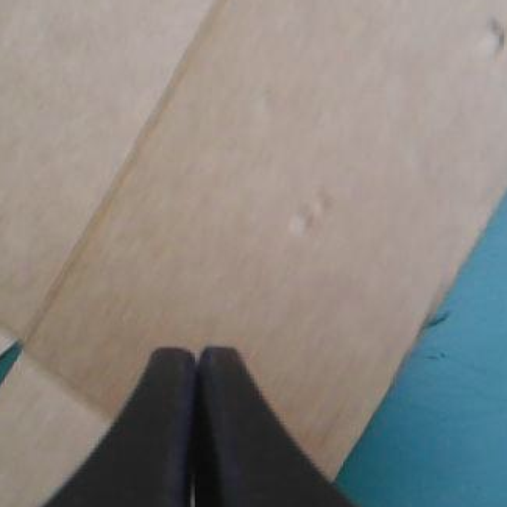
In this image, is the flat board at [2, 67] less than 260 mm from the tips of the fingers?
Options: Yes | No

Yes

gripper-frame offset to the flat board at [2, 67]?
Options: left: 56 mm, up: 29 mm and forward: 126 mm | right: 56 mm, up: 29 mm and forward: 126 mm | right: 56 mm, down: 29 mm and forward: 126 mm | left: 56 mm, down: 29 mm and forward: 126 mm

left: 56 mm, up: 29 mm and forward: 126 mm

